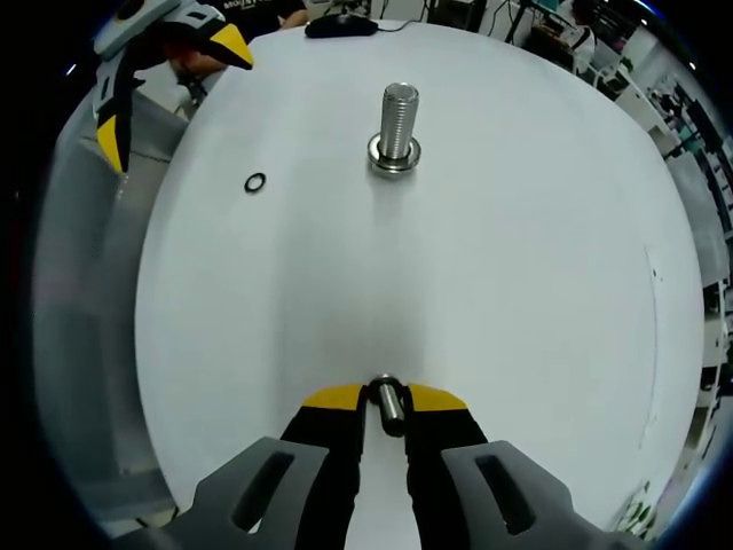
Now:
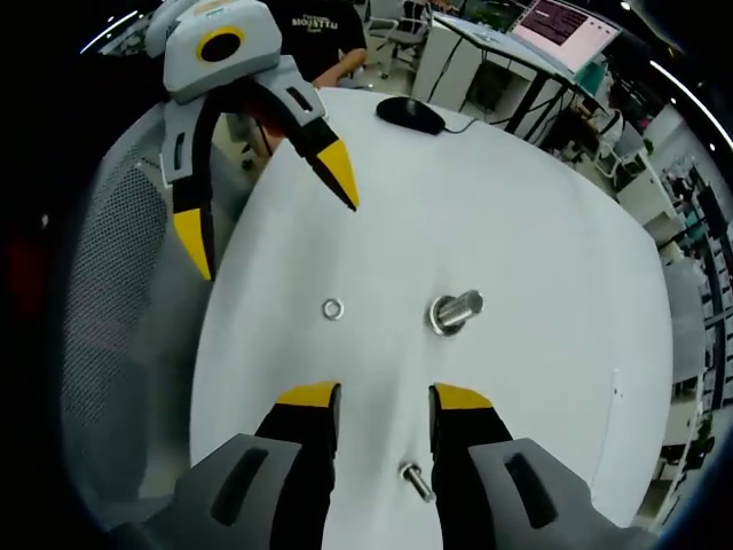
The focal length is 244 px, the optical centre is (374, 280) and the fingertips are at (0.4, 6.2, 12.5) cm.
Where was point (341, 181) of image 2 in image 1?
[236, 50]
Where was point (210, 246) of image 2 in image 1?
[124, 145]
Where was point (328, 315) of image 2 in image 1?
[252, 188]
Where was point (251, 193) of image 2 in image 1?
[187, 126]
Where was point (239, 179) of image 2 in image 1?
[178, 121]
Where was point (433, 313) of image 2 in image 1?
[374, 152]
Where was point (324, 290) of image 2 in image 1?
[249, 169]
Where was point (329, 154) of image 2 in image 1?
[222, 34]
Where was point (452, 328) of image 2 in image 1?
[403, 164]
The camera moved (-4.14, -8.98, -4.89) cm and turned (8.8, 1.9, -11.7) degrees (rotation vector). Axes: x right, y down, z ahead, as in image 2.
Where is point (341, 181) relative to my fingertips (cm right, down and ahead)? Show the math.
In image 1: (236, 50)
Lens distortion: too large to triangulate
Depth ≈ 14.8 cm
Right of the camera ≈ -2.1 cm
Down from the camera ≈ -6.4 cm
From the fingertips = (right, down, depth) − fingertips = (-2.1, -6.4, 14.8) − (0.4, 6.2, 12.5) = (-2.5, -12.6, 2.3) cm
Would closing now pinch that exact spot? no
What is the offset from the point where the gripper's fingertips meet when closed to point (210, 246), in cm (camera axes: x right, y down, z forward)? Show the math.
In image 1: (124, 145)
Lens distortion: too large to triangulate
Depth ≈ 13.2 cm
Right of the camera ≈ -10.8 cm
Down from the camera ≈ -2.2 cm
From the fingertips = (right, down, depth) − fingertips = (-10.8, -2.2, 13.2) − (0.4, 6.2, 12.5) = (-11.2, -8.4, 0.7) cm
Would closing now pinch that exact spot? no
